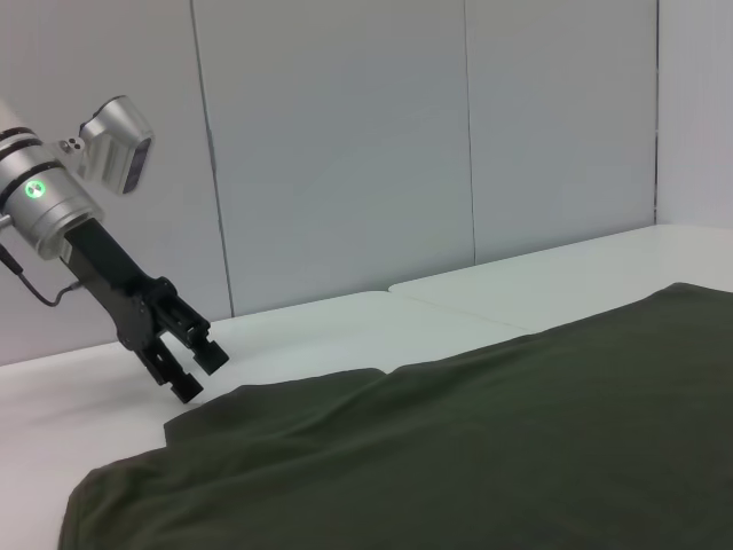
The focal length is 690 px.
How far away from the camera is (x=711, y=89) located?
1082mm

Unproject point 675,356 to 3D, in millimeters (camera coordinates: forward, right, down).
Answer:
(573, 247, 65)

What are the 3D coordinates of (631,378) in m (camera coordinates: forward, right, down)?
(0.533, 0.197, 0.078)

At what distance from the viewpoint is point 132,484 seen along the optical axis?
42.5cm

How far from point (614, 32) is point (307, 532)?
0.996 m

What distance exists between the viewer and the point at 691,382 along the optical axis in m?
0.517

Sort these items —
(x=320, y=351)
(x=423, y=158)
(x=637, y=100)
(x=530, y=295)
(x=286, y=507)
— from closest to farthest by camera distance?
(x=286, y=507)
(x=320, y=351)
(x=530, y=295)
(x=423, y=158)
(x=637, y=100)

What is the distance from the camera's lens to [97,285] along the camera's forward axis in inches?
23.01

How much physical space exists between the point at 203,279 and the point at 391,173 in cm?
29.3

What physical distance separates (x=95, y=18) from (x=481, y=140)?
0.537 meters

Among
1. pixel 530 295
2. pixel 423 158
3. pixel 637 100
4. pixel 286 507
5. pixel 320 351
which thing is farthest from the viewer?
pixel 637 100

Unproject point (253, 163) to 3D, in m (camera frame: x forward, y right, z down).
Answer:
(0.843, -0.144, -0.138)

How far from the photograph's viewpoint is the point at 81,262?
0.582 metres

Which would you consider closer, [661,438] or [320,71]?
[661,438]

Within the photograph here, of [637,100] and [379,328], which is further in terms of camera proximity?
[637,100]

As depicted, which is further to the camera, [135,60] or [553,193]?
[553,193]

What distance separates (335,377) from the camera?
59.1 cm

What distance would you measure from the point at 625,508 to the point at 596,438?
0.083 metres

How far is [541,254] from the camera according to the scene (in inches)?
42.00

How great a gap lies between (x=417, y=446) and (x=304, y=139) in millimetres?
529

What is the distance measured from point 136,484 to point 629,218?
98.4 cm

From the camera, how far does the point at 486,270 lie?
990 millimetres

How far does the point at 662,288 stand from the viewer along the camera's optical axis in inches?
31.73
